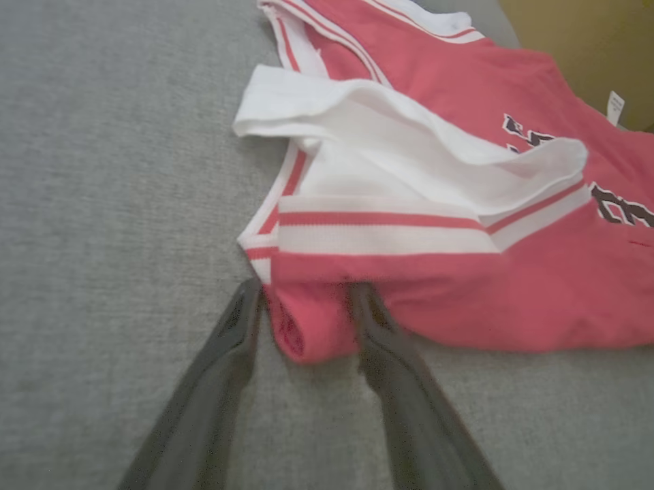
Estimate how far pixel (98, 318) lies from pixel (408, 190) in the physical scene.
about 9.9 cm
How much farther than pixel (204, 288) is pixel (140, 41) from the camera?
about 3.5 cm
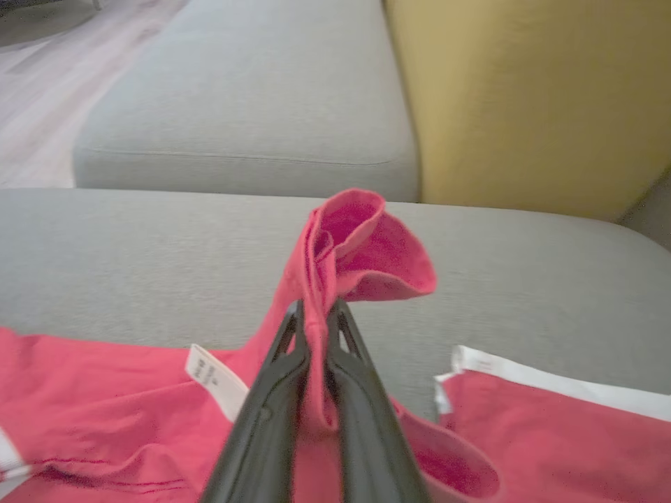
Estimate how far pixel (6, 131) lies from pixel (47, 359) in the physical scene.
about 161.2 cm
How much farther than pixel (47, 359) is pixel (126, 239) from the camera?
about 11.2 cm
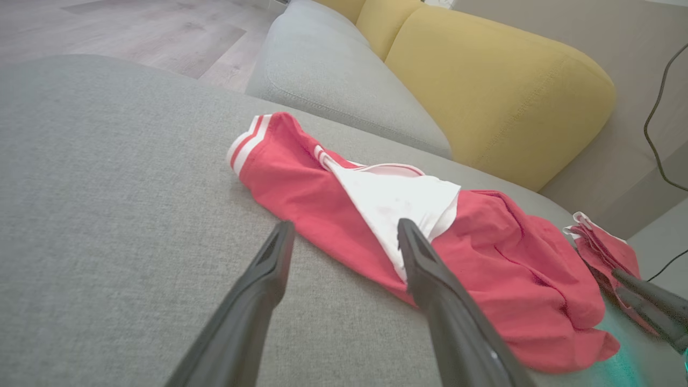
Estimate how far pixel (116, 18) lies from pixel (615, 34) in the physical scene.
about 212.3 cm
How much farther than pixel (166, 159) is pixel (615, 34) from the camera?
about 44.7 cm
